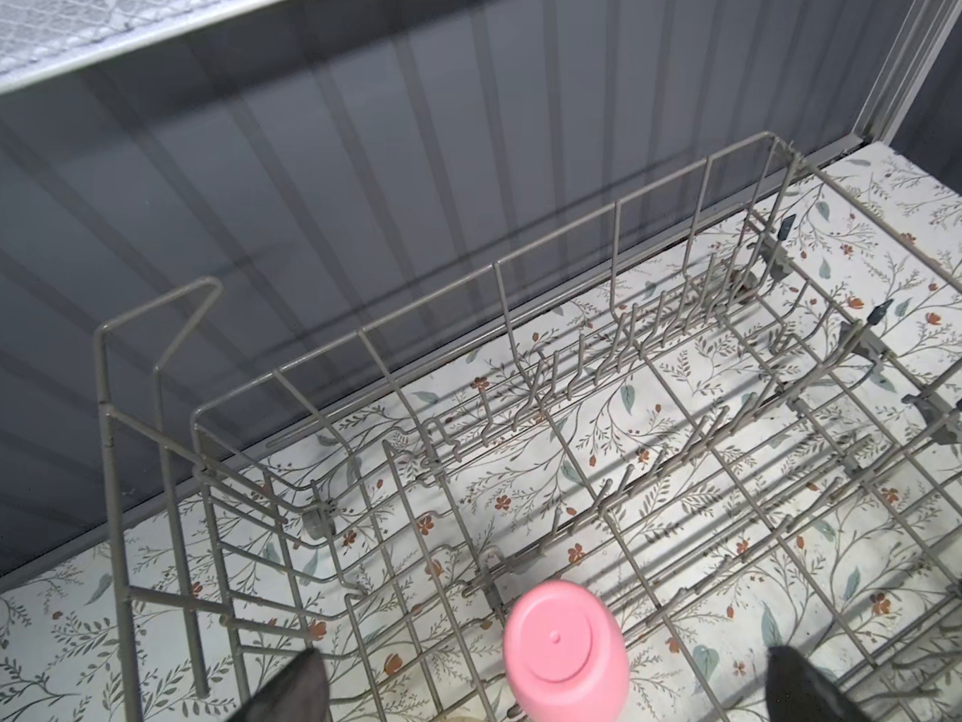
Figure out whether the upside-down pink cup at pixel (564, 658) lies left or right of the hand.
The side of the gripper that the upside-down pink cup at pixel (564, 658) is on is the right.
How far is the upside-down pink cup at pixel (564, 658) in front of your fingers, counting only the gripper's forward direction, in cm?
To be level with the upside-down pink cup at pixel (564, 658), the gripper must still advance 10.5 centimetres.
